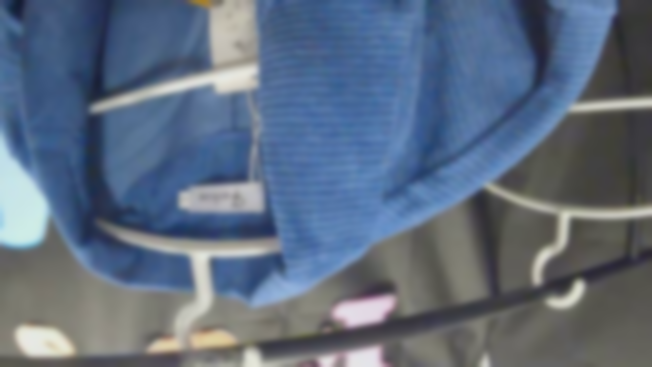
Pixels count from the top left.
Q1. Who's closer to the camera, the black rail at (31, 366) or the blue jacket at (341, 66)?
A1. the blue jacket

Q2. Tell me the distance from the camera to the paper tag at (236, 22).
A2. 7.6 inches

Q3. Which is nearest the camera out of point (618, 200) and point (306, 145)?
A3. point (306, 145)

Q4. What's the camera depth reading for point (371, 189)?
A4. 5.8 inches

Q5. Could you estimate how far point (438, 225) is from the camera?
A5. 41.4 inches

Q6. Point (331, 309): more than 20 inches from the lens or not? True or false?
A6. true

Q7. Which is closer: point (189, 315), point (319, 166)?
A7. point (319, 166)

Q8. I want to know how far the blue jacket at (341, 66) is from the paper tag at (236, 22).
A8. 3.6 inches

